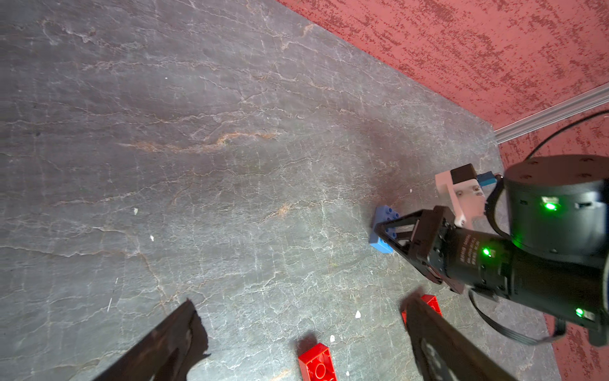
is the studs-up blue brick seen at (x=385, y=213) right of my fingertips? Reply YES or NO.
Answer:
YES.
To be at the red lego brick seen at (x=316, y=365), must the studs-up blue brick seen at (x=385, y=213) go farther from the camera or closer to it?
Answer:
Closer.
In the photo, do the fingertips sit to the right or to the left of the red lego brick seen at (x=316, y=365)?
Answer:
Left.
